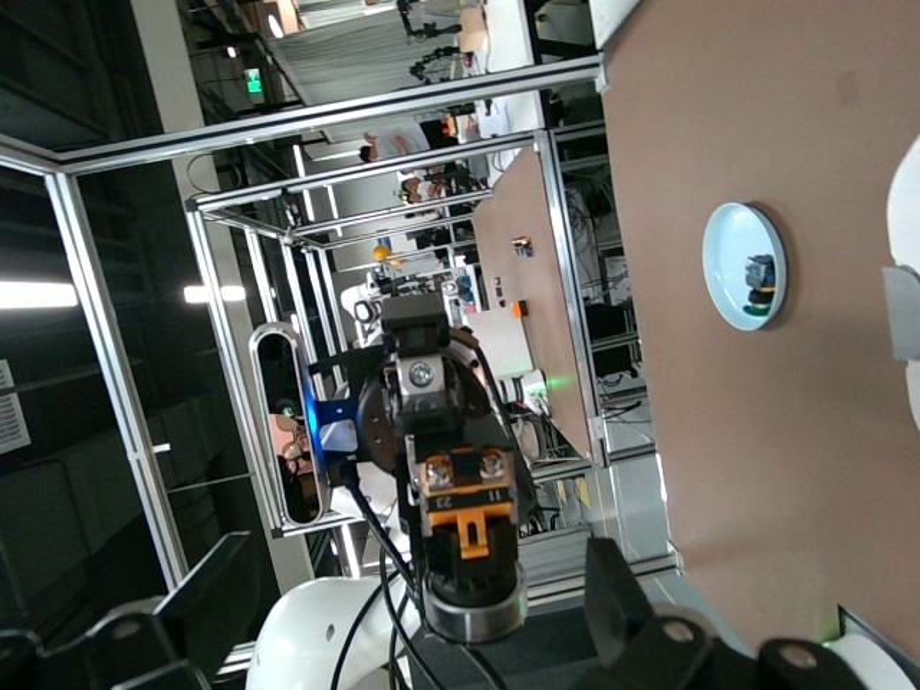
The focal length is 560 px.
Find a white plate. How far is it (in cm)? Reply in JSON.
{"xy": [739, 230], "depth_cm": 78.6}
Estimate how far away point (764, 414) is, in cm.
83.8
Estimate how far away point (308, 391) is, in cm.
30.9
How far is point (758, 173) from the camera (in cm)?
74.0
